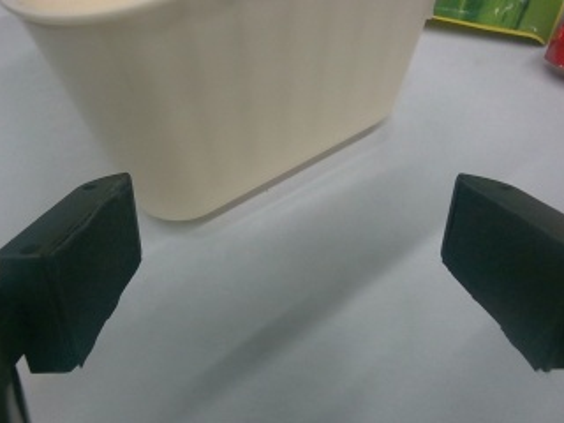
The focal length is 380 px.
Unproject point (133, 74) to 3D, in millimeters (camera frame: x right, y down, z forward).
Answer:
(-36, -33, 90)

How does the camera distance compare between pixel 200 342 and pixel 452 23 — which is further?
pixel 452 23

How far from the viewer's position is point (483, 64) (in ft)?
0.708

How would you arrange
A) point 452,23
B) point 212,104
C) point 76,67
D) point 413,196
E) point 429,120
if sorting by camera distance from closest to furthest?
point 76,67 < point 212,104 < point 413,196 < point 429,120 < point 452,23

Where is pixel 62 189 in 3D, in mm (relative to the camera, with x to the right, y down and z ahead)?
(-101, -10, 172)

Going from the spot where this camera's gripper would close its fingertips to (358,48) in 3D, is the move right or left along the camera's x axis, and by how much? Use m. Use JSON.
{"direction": "right", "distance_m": 0.025}

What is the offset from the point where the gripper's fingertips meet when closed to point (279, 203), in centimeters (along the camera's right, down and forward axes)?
(-0.2, 0.1, 5.4)

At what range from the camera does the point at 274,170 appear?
154mm

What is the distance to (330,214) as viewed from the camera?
157 millimetres

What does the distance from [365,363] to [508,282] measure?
0.058m

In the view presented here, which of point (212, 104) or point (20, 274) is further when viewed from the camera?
point (212, 104)

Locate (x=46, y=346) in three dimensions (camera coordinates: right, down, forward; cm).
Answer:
(-4.2, 2.4, 6.6)

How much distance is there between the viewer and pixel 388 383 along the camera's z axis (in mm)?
117

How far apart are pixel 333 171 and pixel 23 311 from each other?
0.132 metres

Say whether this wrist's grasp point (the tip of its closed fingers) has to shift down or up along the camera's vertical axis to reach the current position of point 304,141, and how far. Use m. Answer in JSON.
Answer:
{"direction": "up", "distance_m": 0.023}

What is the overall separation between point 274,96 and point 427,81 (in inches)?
4.82

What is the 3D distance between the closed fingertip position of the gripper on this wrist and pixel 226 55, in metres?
0.040

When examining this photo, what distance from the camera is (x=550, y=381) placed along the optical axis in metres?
0.116

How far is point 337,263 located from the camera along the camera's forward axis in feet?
0.470

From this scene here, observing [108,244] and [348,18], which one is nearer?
[108,244]

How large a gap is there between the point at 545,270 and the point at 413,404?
6.4 centimetres

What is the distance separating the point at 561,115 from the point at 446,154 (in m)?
0.065

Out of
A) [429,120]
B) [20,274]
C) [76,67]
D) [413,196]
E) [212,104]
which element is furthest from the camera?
[429,120]

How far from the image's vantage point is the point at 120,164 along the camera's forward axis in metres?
0.121

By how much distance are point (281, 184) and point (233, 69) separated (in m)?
0.070

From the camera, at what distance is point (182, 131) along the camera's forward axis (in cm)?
11.1

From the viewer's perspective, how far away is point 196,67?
0.319 feet
